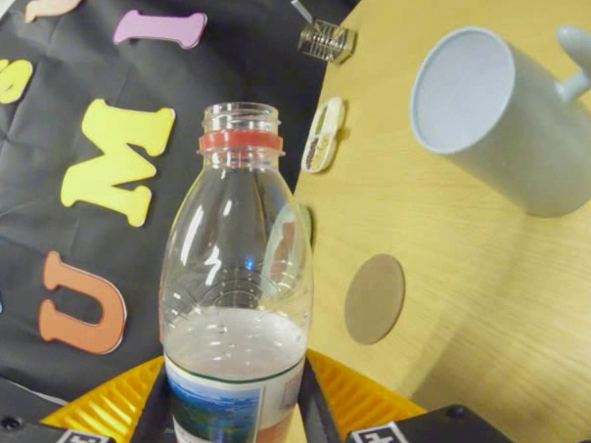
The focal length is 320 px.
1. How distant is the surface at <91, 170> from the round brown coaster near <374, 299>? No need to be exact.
0.78 metres.
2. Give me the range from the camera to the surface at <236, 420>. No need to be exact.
0.10 metres.
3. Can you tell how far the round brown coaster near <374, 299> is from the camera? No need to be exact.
0.35 metres.
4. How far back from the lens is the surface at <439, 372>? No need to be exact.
0.22 metres.
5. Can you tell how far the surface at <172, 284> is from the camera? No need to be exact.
0.10 metres.
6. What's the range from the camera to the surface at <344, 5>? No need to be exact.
0.80 metres.
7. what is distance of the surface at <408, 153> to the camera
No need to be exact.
0.39 metres.
